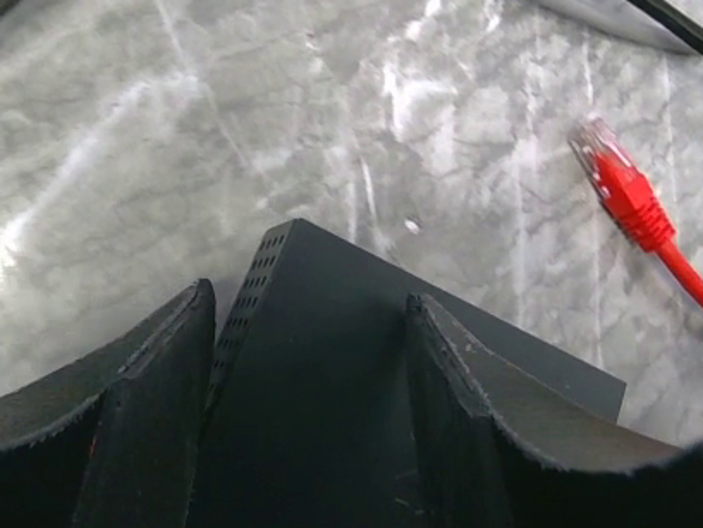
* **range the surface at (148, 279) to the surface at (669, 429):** 6.5 inches
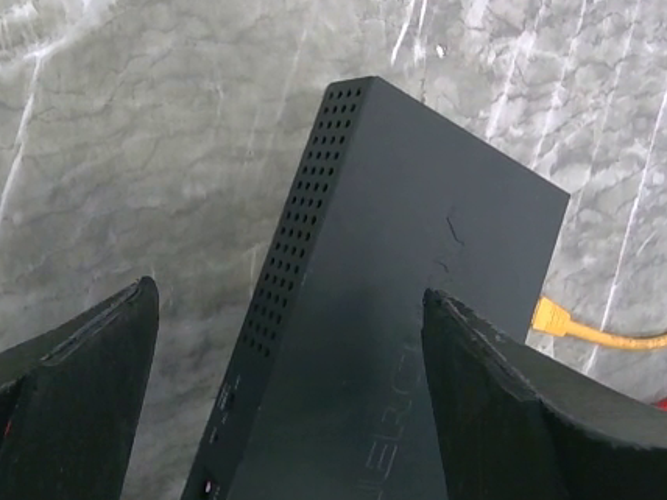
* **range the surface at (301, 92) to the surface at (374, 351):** 3.3 inches
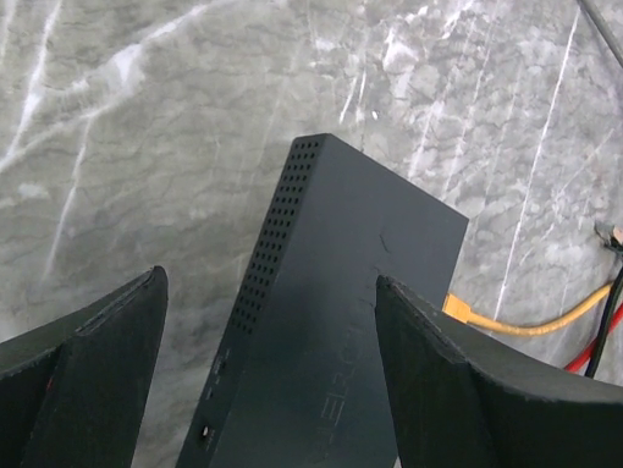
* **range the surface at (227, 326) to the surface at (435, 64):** 7.0 inches
